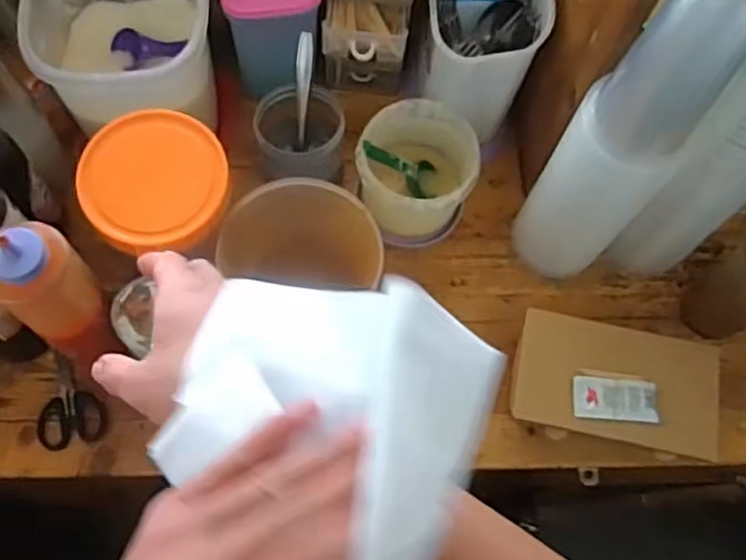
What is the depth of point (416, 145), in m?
0.678
